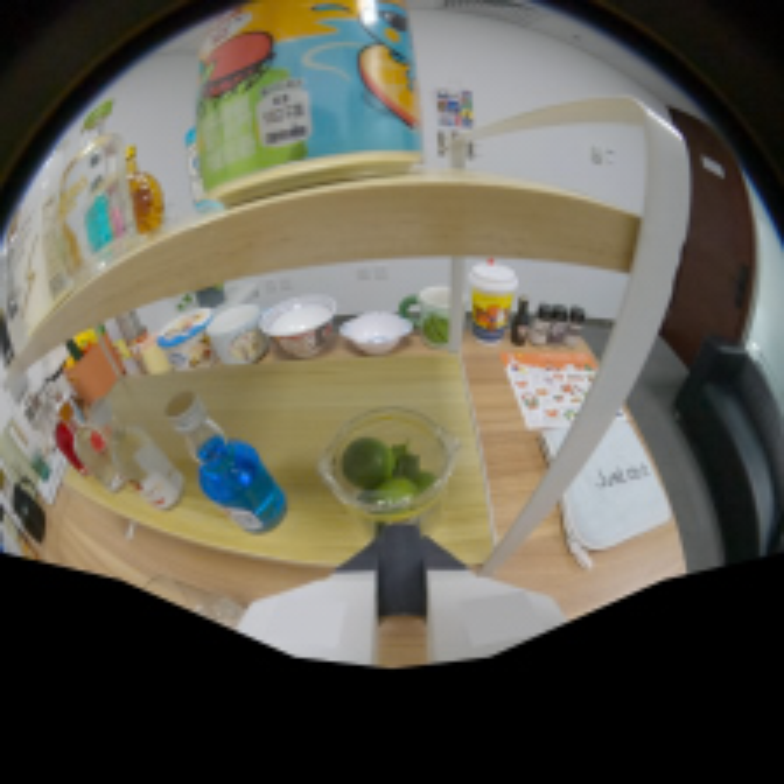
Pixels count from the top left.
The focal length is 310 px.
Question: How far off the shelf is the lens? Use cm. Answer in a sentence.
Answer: The lens's height over the shelf is 17.2 cm.

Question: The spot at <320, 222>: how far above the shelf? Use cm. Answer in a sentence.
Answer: Measured up from the shelf, the spot at <320, 222> is at 16.5 cm.

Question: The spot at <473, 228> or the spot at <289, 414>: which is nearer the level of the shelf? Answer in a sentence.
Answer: Of the spot at <473, 228> and the spot at <289, 414>, the spot at <289, 414> is lower.

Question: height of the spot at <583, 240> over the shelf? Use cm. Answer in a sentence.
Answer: Measured up from the shelf, the spot at <583, 240> is at 16.3 cm.

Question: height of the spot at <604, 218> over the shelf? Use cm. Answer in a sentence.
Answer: Relative to the shelf, the height of the spot at <604, 218> is 16.8 cm.

